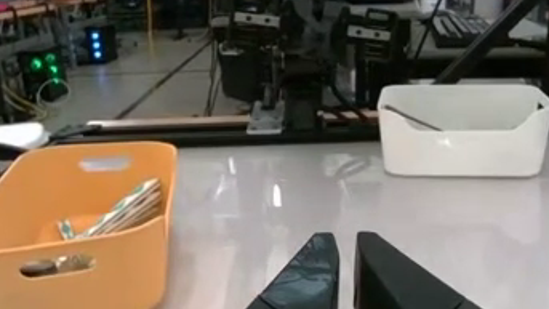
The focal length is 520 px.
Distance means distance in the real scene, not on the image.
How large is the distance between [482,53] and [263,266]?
49.6 cm

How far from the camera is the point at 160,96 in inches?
121.95

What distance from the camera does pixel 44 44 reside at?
346.3 cm

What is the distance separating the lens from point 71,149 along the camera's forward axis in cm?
48.1

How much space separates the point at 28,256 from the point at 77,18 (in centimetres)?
392.7

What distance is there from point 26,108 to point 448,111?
122.01 inches

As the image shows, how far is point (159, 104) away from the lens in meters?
2.94

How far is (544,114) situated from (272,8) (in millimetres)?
322

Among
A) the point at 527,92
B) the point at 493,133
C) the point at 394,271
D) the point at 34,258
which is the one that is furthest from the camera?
the point at 527,92

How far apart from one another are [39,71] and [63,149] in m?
3.20

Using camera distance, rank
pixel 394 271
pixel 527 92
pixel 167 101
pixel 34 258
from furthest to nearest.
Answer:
pixel 167 101
pixel 527 92
pixel 34 258
pixel 394 271

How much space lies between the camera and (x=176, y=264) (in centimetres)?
44.3

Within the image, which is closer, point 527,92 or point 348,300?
point 348,300

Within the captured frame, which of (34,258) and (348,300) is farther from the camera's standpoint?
(348,300)

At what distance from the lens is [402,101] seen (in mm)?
726

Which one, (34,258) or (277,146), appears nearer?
(34,258)

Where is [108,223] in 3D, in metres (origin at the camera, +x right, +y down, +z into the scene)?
(-0.135, 0.056, 0.425)

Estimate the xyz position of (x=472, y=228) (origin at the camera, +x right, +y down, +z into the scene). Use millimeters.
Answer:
(183, 68, 468)

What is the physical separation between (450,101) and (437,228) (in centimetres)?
28.9

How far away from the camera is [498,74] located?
80.8cm

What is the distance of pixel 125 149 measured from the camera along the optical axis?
49.1 centimetres

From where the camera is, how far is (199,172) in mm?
636

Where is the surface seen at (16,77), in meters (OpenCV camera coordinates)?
(-1.613, -0.479, 3.312)
